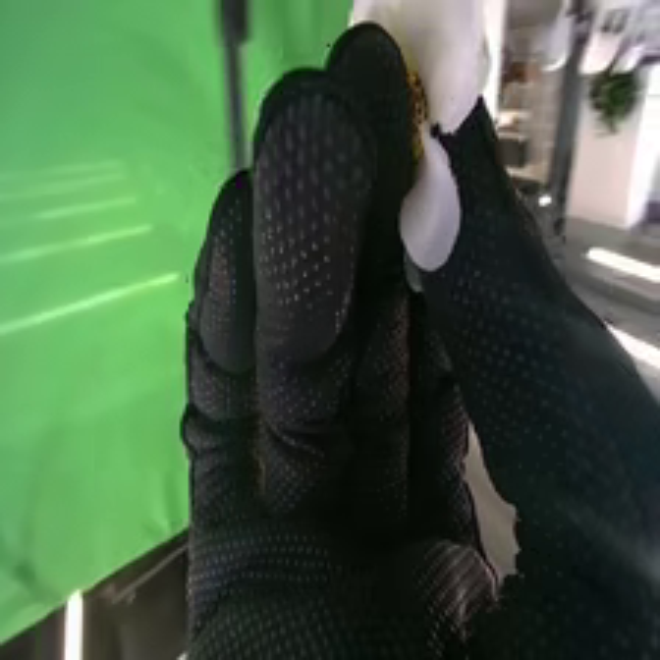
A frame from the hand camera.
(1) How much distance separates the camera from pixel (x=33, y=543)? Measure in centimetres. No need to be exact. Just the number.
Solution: 106
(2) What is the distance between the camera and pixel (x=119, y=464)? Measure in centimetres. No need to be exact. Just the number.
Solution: 118
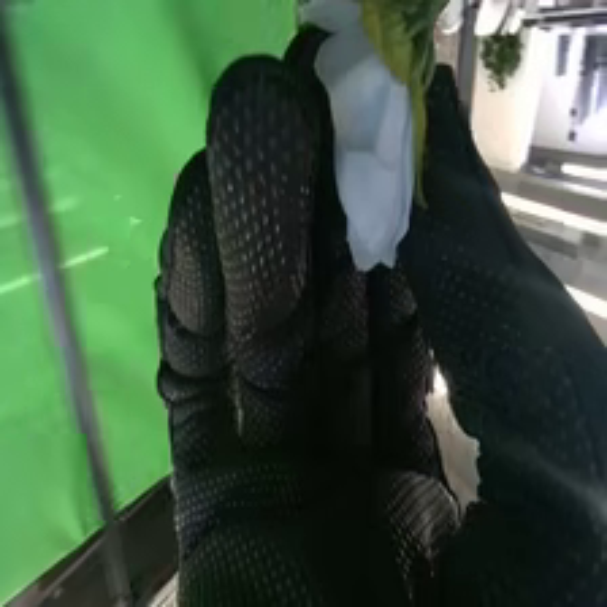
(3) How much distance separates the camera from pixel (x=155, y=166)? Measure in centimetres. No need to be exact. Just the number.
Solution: 103
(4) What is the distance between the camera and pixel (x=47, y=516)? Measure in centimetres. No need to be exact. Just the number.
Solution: 105
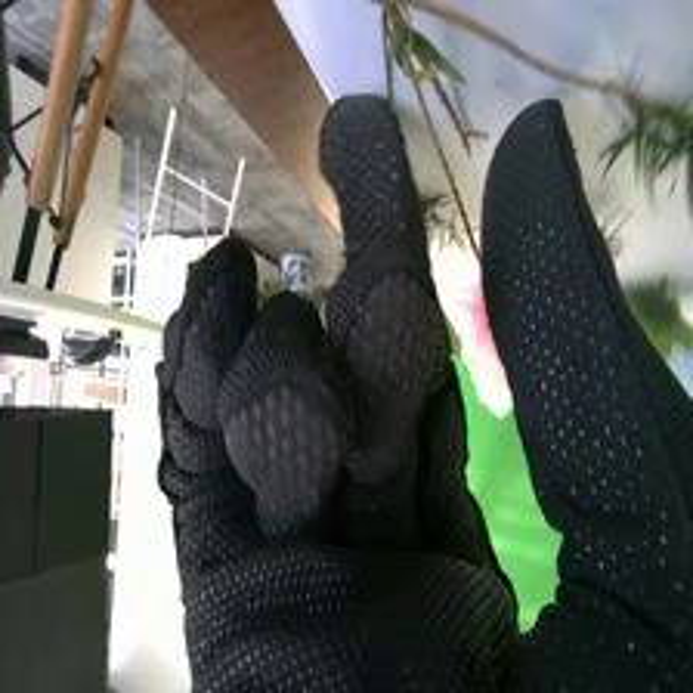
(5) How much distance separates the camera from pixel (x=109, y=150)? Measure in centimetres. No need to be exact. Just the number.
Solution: 195
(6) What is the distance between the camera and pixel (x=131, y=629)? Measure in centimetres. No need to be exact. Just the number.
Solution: 296
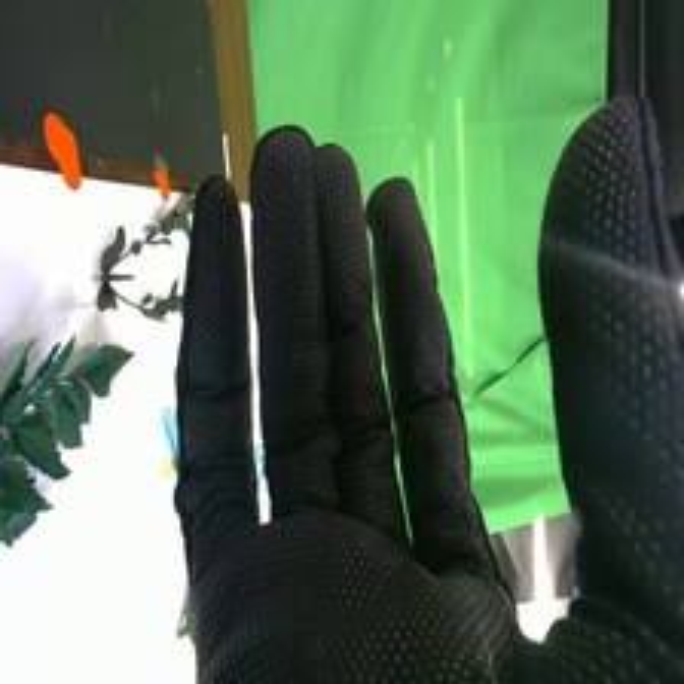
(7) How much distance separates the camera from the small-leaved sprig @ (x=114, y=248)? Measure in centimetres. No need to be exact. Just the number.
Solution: 21
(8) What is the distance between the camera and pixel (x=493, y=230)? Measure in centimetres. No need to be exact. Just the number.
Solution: 133
